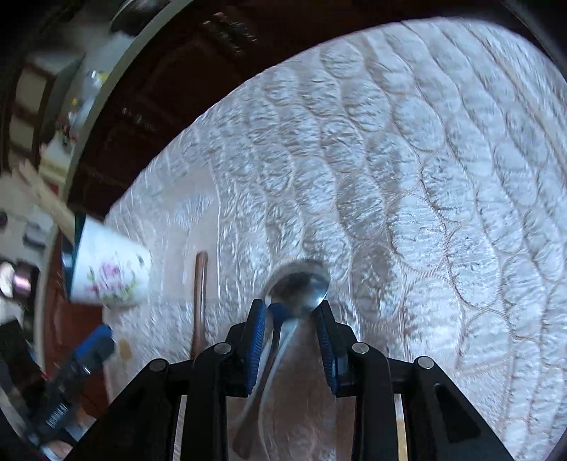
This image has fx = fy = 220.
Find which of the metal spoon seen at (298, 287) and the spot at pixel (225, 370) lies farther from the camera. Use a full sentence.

Comparing how far the metal spoon seen at (298, 287) and the spot at pixel (225, 370) are from the camera, the farther is the metal spoon seen at (298, 287).

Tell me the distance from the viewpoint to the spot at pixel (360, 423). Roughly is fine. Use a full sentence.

From where the picture was taken, the spot at pixel (360, 423) is about 5 cm away.

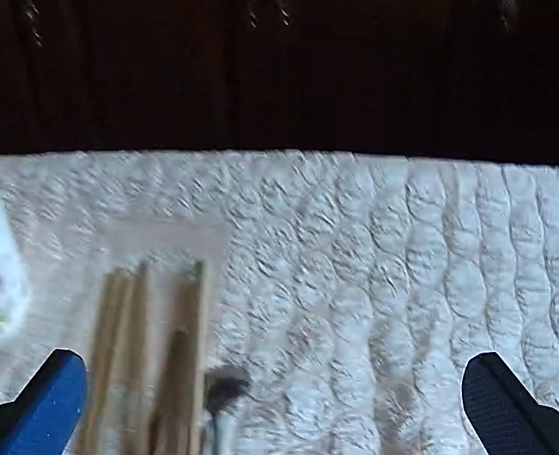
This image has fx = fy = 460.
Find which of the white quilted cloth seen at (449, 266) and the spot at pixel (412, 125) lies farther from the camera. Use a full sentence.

Comparing how far the white quilted cloth seen at (449, 266) and the spot at pixel (412, 125) are from the camera, the farther is the spot at pixel (412, 125).

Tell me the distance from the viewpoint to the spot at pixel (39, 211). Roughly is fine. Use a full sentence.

From where the picture was taken, the spot at pixel (39, 211) is about 36 cm away.

